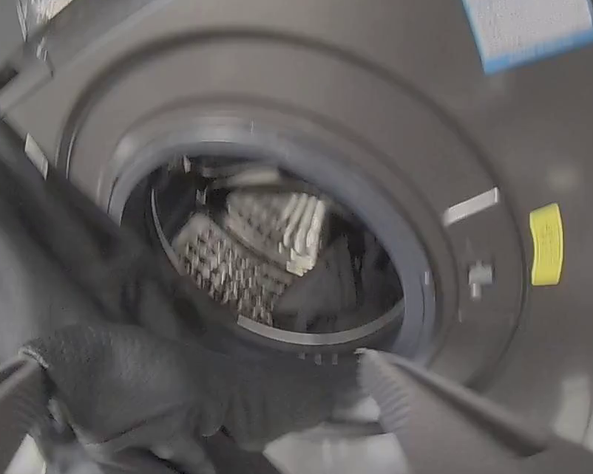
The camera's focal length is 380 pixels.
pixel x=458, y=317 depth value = 12 inches
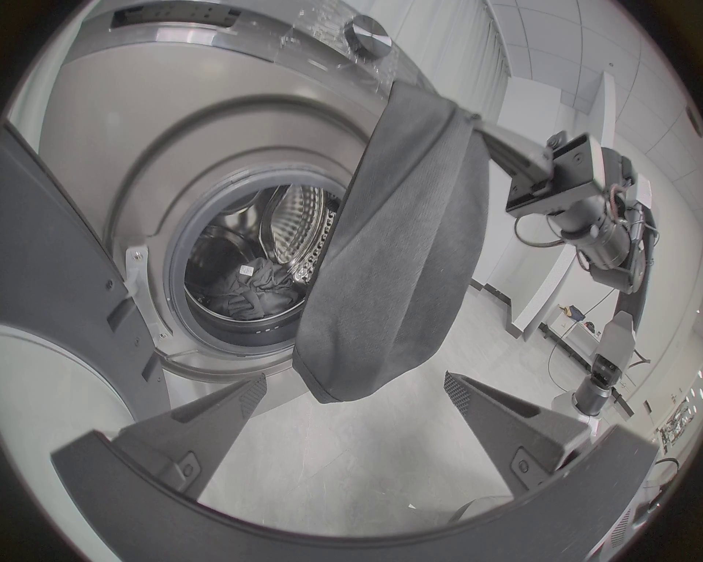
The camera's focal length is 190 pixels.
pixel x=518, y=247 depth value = 74 inches
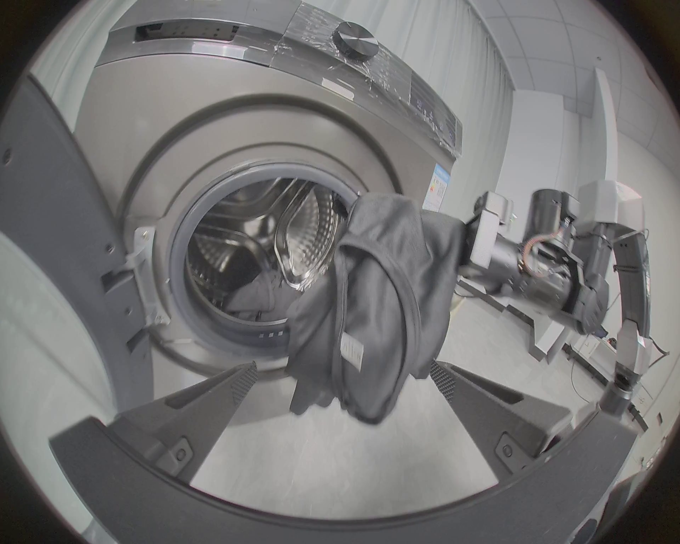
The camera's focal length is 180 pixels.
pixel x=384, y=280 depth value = 6 inches
